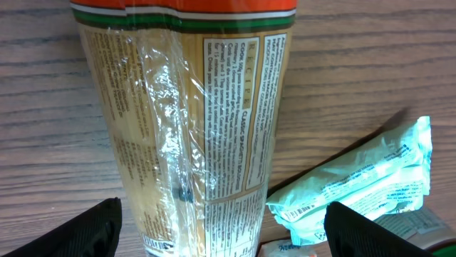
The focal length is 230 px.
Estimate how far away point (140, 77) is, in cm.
7.6
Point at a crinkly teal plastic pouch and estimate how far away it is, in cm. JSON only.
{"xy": [375, 178], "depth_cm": 16.7}
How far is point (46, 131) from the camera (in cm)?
11.8
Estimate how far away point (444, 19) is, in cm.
13.4
